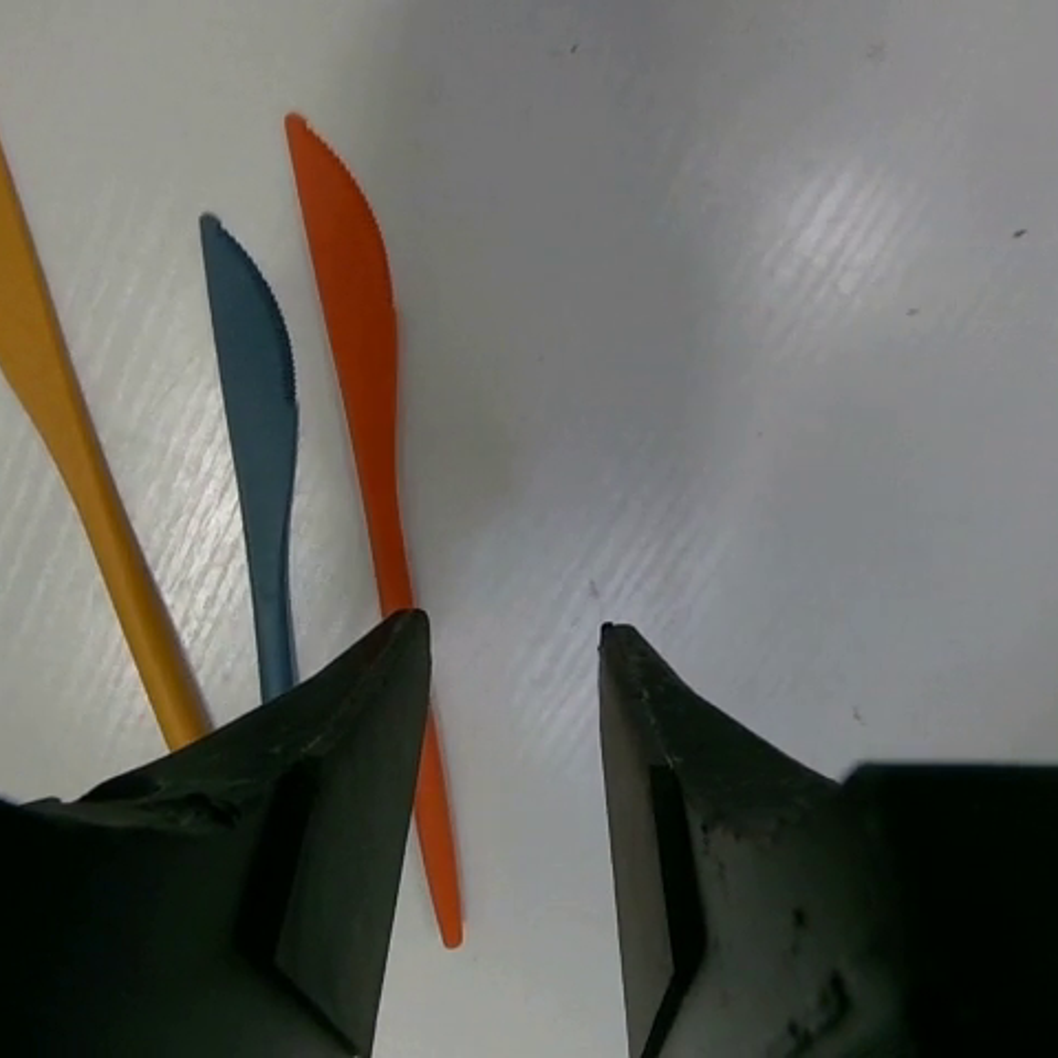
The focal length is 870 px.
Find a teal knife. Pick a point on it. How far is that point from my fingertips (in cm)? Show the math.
Where the fingertips would meet: pixel (509, 633), depth: about 14.9 cm
Teal knife: pixel (247, 325), depth: about 16.4 cm
Ahead = object depth - fingertip depth = 16.4 - 14.9 = 1.5 cm
Right of the fingertips: about -5.0 cm
Down from the fingertips: about -5.7 cm
Straight-line distance = sqrt(ahead^2 + right^2 + down^2) = sqrt(1.5^2 + (-5.0)^2 + (-5.7)^2) = 7.7 cm
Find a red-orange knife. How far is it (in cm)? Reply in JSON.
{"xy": [340, 230], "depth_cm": 16.2}
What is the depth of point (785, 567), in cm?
20.1
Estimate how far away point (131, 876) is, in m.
0.050
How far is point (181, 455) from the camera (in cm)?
17.1
